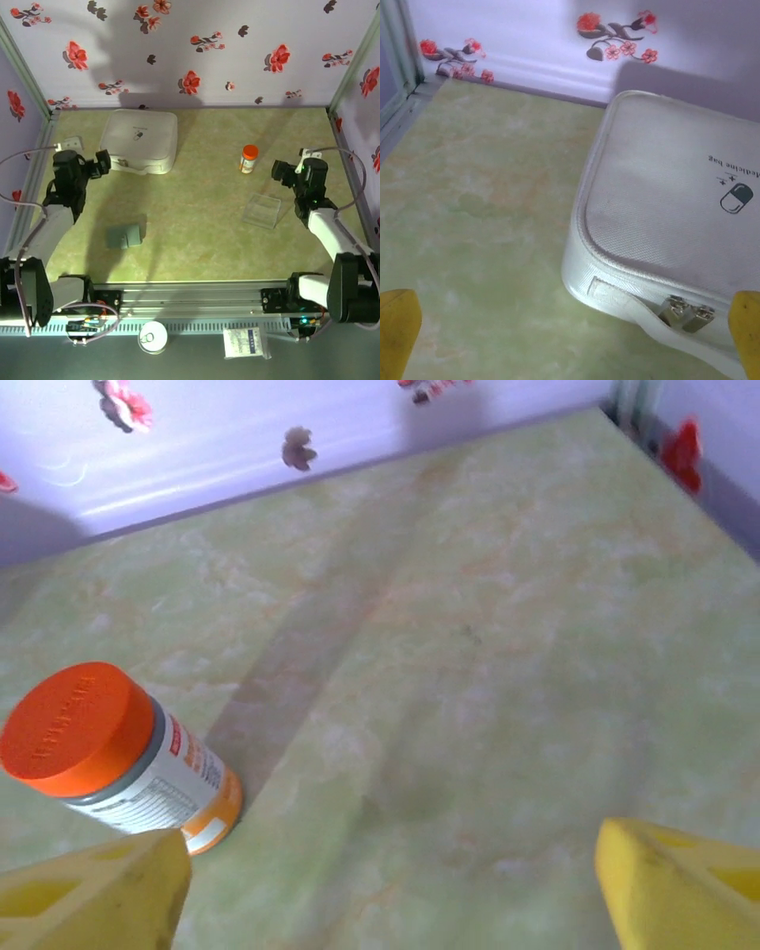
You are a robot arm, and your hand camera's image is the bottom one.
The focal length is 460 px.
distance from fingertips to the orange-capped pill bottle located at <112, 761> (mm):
127
